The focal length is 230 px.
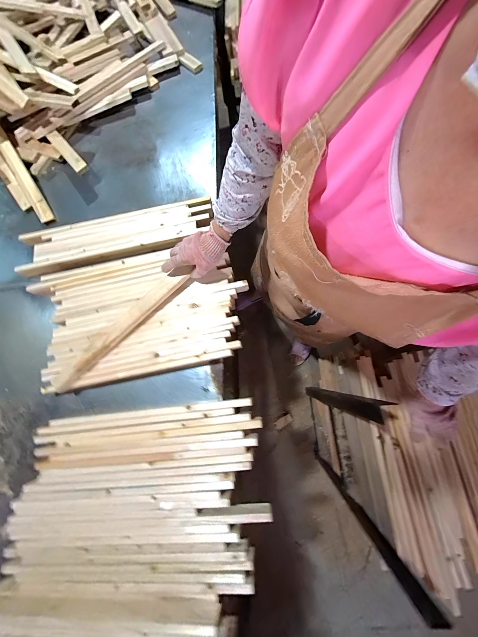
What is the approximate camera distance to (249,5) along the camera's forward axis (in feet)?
0.499

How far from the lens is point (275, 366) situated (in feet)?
3.846

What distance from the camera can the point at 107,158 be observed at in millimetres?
773

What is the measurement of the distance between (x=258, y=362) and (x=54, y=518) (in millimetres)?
857

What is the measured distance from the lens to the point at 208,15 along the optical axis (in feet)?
2.860

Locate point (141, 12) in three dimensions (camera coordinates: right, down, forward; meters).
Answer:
(-0.375, -1.174, 0.872)

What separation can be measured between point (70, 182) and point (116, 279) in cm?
43.9

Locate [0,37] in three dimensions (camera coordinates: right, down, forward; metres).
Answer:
(-0.817, -0.962, 0.777)

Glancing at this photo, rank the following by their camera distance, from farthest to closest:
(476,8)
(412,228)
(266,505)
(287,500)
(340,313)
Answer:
(287,500)
(266,505)
(340,313)
(412,228)
(476,8)

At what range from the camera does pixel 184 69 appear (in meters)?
0.821

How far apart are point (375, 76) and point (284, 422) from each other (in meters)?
1.185

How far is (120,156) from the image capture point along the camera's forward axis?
77.2cm

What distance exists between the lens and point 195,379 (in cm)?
57.1

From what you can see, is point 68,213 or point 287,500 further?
point 287,500

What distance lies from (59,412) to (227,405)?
428 millimetres

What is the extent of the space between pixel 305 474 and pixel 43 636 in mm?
895

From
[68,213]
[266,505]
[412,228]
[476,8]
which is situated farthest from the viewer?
[68,213]

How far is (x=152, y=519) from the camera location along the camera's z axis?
0.470m

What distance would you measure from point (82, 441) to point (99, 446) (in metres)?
0.042

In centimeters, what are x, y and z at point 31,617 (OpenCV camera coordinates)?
(-41.1, 59.2, 44.9)

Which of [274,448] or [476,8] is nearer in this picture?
[476,8]

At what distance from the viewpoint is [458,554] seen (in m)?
0.523

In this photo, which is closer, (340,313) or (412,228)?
(412,228)
